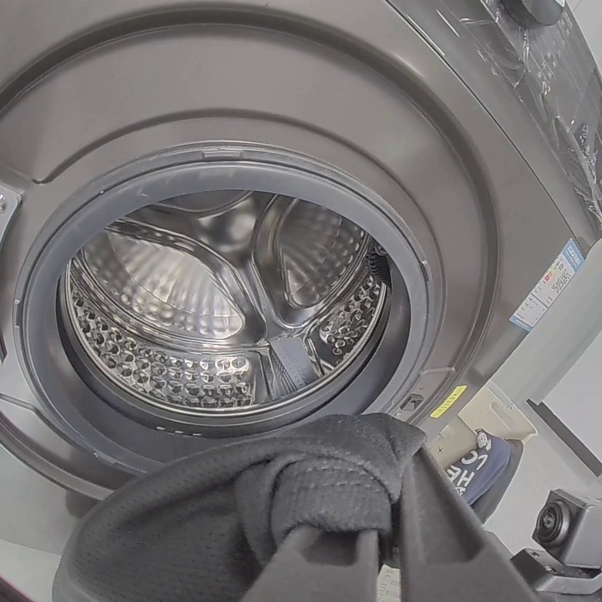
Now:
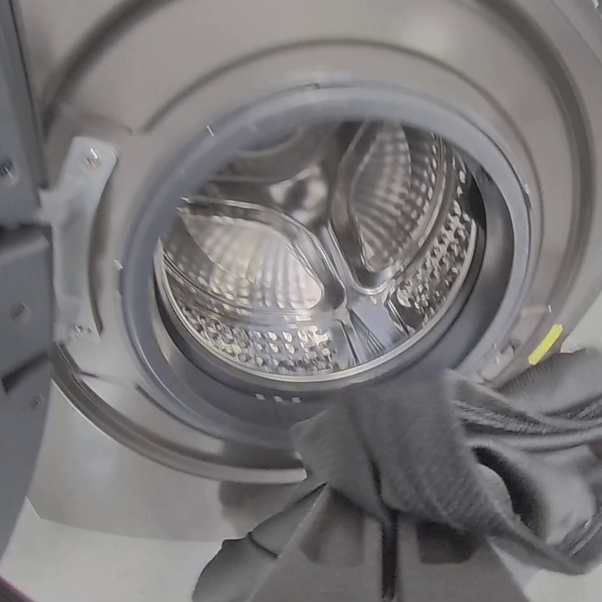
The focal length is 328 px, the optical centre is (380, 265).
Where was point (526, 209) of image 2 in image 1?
[424, 281]
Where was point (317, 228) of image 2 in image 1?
[242, 261]
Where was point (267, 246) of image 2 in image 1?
[193, 271]
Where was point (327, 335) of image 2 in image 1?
[244, 366]
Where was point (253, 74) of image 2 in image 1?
[151, 139]
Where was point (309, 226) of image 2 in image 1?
[234, 259]
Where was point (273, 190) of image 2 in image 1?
[202, 220]
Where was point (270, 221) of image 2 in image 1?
[194, 251]
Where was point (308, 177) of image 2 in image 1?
[239, 209]
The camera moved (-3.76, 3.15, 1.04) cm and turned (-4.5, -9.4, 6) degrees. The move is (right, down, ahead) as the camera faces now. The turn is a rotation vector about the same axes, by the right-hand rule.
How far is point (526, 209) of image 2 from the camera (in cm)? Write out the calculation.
Match in image 1: (424, 281)
Lens distortion: too large to triangulate
Depth by eye: about 25.2 cm
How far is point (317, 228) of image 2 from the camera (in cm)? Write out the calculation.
Match in image 1: (242, 261)
Lens distortion: too large to triangulate
Depth by eye: about 52.4 cm
